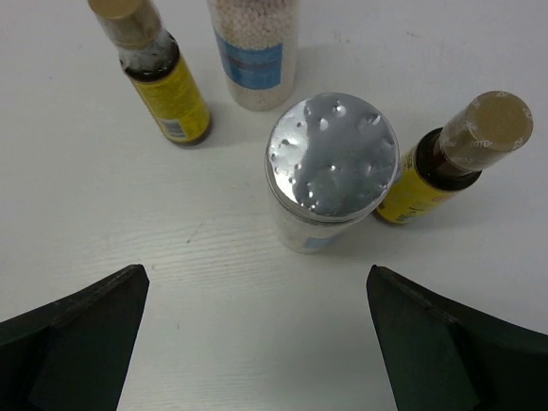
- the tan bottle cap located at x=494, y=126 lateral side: right
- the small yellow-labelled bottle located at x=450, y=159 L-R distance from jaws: right by 3.6 inches
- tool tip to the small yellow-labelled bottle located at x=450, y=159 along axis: 2.2 inches
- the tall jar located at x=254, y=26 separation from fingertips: 5.9 inches
